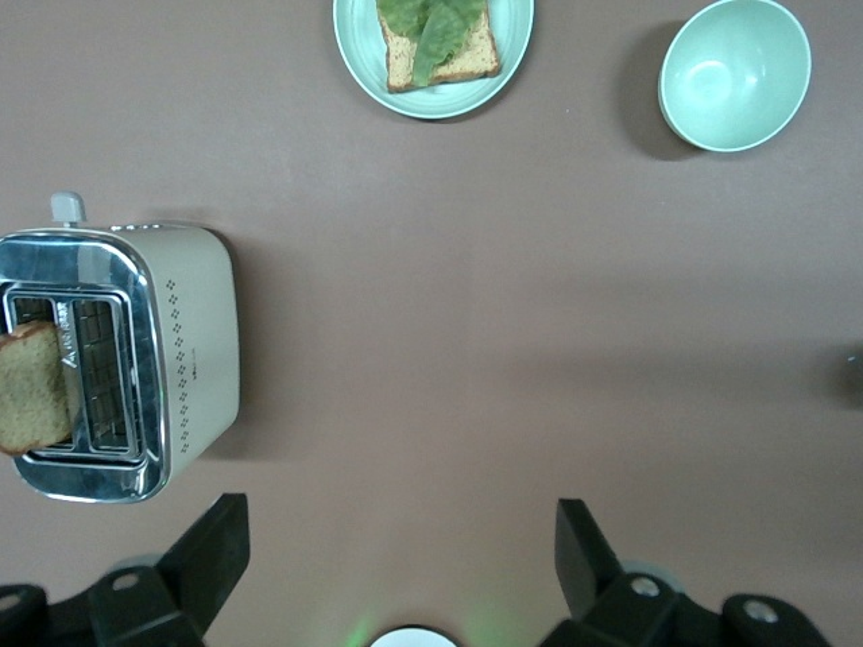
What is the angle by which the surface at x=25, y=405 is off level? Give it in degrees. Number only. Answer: 61
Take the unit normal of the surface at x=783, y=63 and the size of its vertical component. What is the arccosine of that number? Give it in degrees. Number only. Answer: 51
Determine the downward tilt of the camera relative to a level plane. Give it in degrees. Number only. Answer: 77
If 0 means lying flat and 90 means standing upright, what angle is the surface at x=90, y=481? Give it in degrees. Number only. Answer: 5
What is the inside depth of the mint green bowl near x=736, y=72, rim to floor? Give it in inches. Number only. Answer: 1.7
